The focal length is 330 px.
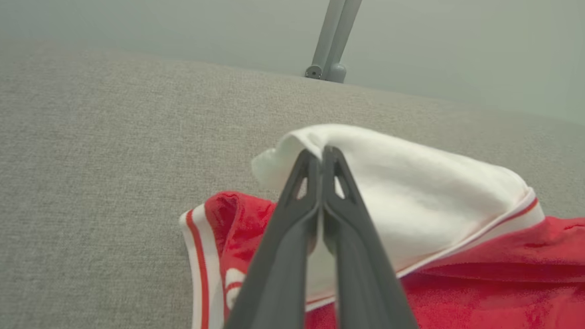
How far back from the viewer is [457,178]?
0.13m

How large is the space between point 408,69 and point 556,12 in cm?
35.5

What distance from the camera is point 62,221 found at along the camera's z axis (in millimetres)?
188

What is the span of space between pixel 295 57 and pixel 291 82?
32.8 centimetres

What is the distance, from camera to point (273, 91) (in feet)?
1.11

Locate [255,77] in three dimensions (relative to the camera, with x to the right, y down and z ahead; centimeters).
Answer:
(-4.2, -10.1, 36.5)

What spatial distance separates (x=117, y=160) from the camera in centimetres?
22.5

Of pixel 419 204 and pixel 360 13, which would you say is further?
pixel 360 13

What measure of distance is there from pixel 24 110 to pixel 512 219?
1.056ft

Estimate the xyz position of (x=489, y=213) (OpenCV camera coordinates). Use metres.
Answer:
(0.085, 0.021, 0.136)

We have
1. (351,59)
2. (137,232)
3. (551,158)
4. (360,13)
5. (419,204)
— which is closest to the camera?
(419,204)

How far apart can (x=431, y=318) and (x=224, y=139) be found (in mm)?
188

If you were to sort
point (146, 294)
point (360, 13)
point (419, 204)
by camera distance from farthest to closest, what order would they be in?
point (360, 13)
point (146, 294)
point (419, 204)

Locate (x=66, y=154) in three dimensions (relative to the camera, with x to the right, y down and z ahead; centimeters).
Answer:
(-15.0, -0.7, 22.1)

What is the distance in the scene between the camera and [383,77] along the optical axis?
2.446 ft

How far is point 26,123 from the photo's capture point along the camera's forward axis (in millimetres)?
233

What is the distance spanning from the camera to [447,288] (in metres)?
0.20

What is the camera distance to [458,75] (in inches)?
29.95

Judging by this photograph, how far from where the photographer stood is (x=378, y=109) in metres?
0.36

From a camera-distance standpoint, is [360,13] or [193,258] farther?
[360,13]

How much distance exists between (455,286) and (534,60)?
2.675 ft

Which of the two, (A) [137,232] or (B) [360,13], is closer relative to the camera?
(A) [137,232]

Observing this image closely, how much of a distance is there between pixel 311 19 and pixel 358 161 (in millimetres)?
578
